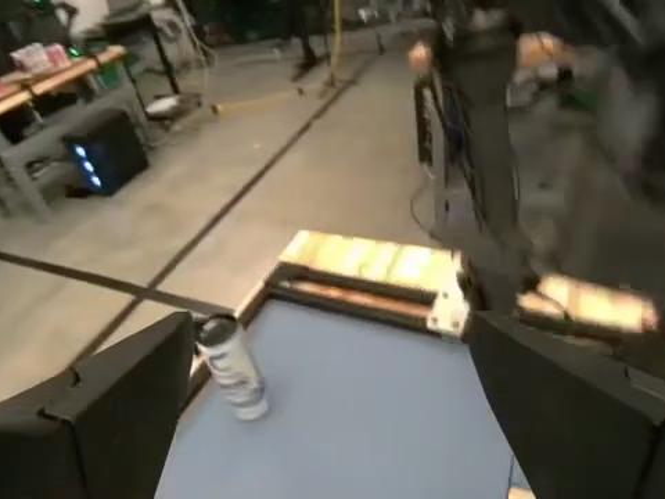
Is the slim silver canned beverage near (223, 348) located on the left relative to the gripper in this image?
yes
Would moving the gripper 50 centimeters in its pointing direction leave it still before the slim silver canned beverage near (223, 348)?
no
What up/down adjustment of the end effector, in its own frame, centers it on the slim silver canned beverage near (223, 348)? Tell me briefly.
A correction of 22.8 centimeters down.
